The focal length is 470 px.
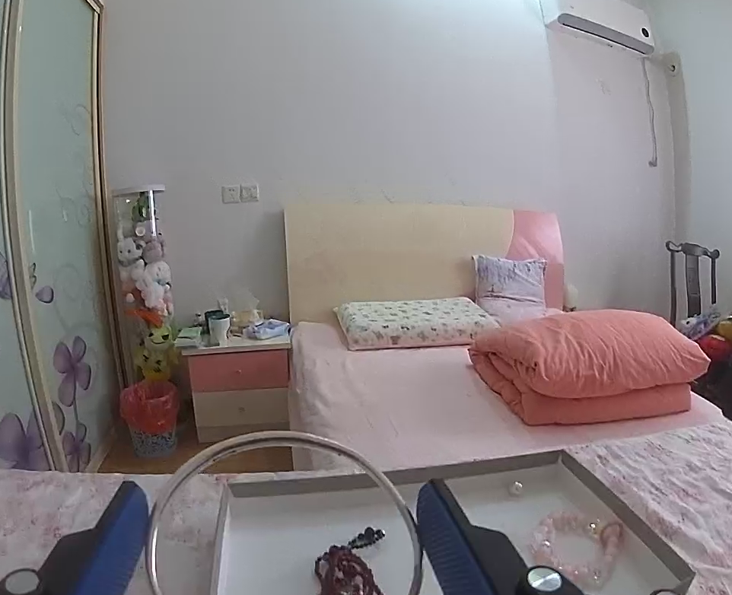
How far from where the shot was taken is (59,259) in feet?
4.999

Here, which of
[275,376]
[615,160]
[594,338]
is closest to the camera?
[594,338]

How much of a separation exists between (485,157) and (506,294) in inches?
29.01

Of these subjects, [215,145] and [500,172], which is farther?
[500,172]

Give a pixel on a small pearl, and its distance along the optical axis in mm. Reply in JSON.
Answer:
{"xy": [515, 486], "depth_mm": 392}

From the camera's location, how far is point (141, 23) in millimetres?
1909

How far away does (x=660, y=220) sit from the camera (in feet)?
8.797

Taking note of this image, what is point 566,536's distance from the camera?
328 mm

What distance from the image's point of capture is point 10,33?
1044mm

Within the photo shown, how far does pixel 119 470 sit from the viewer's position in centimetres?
166.1

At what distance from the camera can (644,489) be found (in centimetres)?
39.0

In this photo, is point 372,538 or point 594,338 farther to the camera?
point 594,338

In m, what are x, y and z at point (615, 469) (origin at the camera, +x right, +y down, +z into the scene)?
(0.281, 0.170, 0.433)

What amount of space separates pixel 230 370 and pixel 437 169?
142.0 cm

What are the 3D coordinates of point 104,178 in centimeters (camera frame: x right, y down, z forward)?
(-124.3, -63.4, 199.5)

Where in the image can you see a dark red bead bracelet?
(348, 580)

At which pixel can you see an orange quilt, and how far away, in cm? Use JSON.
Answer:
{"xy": [591, 363], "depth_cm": 118.4}

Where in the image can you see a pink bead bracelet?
(576,549)

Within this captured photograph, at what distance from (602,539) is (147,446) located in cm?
188.6

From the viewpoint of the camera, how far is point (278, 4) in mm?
2046

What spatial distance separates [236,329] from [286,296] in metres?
0.332
